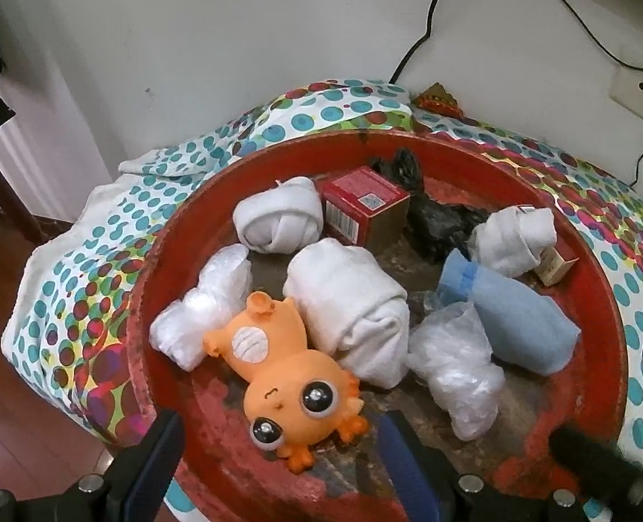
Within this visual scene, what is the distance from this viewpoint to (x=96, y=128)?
2.168ft

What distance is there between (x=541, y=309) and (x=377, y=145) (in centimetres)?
19.8

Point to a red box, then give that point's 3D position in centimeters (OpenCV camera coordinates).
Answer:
(362, 201), at (2.7, -3.9, 21.9)

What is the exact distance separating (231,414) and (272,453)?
1.27 inches

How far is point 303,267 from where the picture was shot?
0.596ft

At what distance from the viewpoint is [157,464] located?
0.236ft

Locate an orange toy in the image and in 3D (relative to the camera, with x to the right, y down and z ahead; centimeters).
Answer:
[286,374], at (-1.5, 4.9, 14.4)

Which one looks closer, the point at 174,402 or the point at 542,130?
the point at 174,402

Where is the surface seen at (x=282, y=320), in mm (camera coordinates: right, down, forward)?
(-19, 29, 163)

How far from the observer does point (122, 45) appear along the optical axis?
1.569 feet

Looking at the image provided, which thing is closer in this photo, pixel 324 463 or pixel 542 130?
pixel 324 463

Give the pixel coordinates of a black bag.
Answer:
(438, 217)

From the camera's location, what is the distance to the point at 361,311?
16.2 cm

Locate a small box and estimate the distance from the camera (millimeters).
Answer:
(557,264), 212 millimeters

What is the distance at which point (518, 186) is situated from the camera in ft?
0.853

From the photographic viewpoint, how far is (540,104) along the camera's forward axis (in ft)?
1.181

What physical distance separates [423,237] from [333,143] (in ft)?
0.393

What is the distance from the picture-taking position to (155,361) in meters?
0.164

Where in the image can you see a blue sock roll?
[512, 319]

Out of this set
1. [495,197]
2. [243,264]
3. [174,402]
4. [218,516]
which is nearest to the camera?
[218,516]

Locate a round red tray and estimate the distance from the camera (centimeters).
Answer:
(231,516), 10.6 centimeters

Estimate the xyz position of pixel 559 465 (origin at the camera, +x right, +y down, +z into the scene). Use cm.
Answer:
(14.8, 11.1, 14.3)

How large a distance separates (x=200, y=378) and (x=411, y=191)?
202mm
